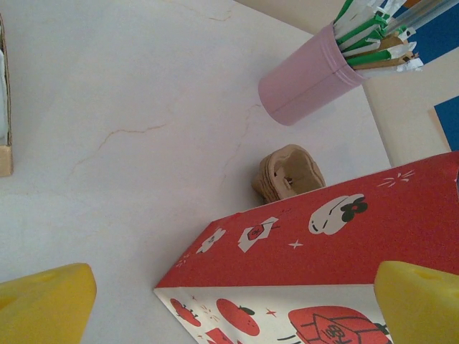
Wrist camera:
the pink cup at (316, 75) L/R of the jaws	right
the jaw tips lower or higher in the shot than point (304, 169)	lower
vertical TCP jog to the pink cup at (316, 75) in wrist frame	20 mm up
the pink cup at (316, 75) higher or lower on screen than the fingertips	higher
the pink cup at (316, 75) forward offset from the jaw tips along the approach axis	367 mm
